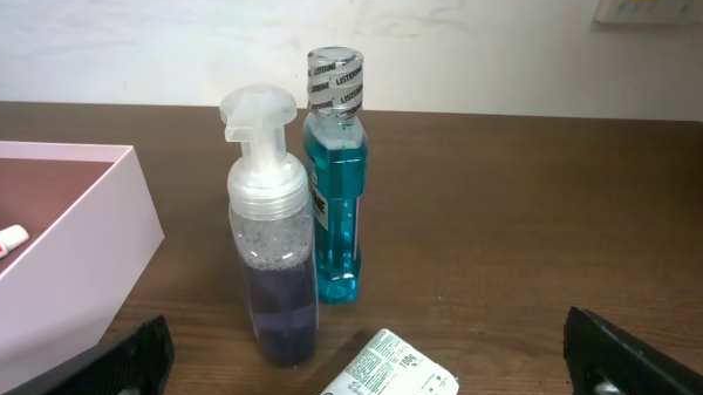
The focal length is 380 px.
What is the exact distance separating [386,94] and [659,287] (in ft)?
1.367

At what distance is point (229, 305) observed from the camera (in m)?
0.284

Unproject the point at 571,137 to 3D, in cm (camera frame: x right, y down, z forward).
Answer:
(31.5, -8.6, 54.0)

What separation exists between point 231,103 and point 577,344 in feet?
0.508

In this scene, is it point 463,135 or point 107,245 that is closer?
point 107,245

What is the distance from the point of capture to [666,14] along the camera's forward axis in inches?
20.32

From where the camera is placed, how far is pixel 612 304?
0.963ft

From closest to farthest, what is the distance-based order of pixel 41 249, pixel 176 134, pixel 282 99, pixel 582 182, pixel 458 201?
1. pixel 282 99
2. pixel 41 249
3. pixel 458 201
4. pixel 582 182
5. pixel 176 134

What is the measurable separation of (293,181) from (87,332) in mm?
179

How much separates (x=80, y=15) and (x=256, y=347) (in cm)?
54.6

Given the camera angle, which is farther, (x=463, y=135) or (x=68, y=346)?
(x=463, y=135)

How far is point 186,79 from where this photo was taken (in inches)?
22.66

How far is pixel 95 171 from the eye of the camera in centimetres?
30.0

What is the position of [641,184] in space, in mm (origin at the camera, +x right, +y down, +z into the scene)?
(342, -15, 443)

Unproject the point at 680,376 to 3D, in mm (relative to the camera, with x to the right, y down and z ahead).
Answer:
(53, 29, 61)

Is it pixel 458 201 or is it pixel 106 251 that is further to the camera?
pixel 458 201

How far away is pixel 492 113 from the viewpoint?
60.7 centimetres

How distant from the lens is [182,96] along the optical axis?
1.940 feet

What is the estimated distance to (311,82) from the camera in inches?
8.30

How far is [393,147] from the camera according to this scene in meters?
0.501

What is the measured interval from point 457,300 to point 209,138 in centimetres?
37.8

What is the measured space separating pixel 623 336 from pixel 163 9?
61.7cm

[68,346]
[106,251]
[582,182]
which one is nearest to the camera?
[68,346]
